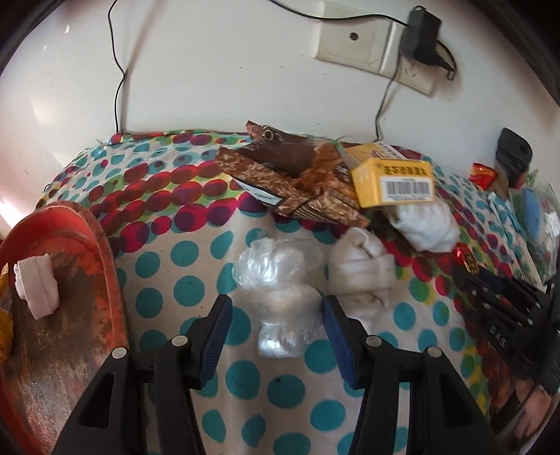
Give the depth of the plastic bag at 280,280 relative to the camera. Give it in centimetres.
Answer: 11.7 cm
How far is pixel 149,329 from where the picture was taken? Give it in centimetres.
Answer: 12.8 cm
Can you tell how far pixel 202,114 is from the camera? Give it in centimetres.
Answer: 25.1 cm
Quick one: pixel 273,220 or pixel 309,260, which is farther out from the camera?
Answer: Pixel 273,220
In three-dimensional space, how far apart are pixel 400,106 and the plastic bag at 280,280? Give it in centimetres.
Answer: 29.6 cm
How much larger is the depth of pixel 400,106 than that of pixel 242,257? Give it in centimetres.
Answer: 9.3 cm
